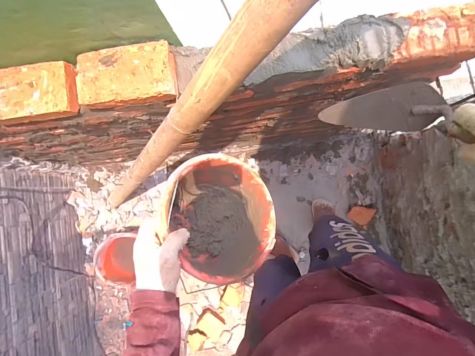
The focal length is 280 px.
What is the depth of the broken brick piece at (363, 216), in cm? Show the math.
Endpoints: (347, 214), (374, 214)
Actual size ≈ 11.6 cm
Apparent size = 374 − 347 = 27 px
Depth = focal length × actual size / apparent size = 280 × 11.6 / 27 = 120.3 cm
